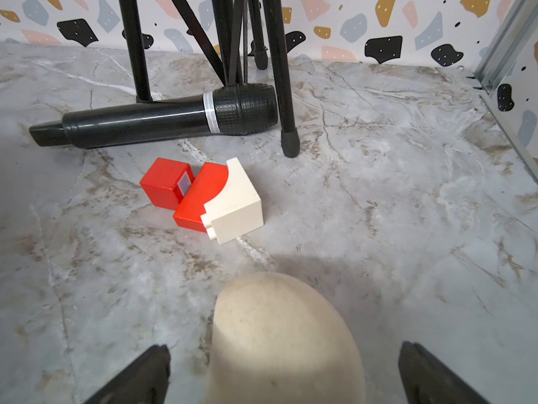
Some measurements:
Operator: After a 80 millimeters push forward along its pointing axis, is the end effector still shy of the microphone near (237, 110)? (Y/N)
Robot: Y
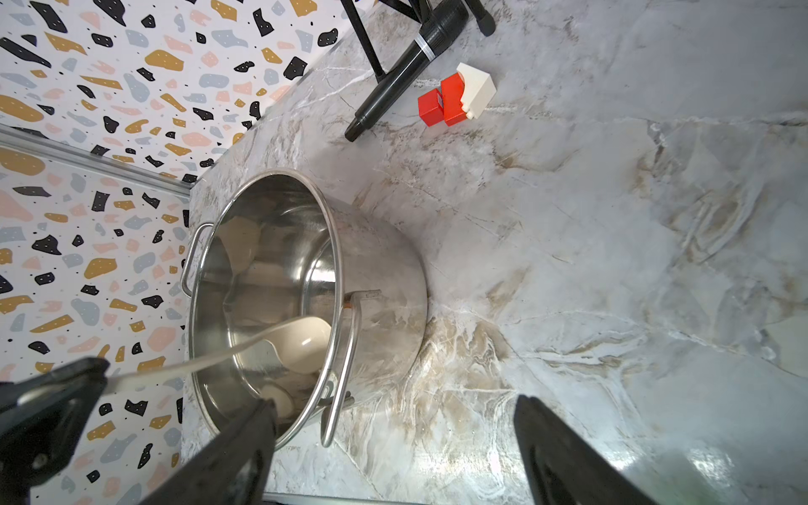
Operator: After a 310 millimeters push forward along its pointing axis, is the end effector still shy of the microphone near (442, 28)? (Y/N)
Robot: Y
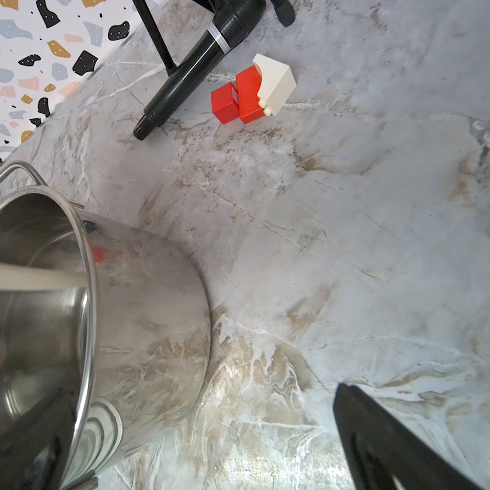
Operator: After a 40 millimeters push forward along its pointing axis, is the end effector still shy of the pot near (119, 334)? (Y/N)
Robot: Y
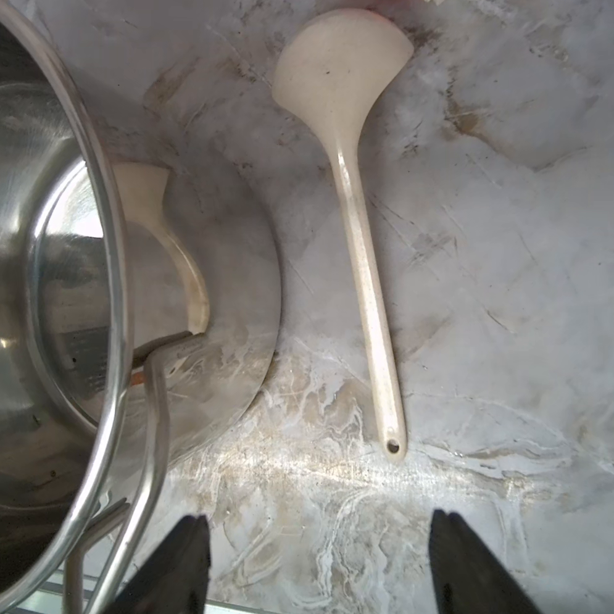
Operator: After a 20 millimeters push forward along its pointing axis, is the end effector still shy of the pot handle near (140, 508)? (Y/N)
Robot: Y
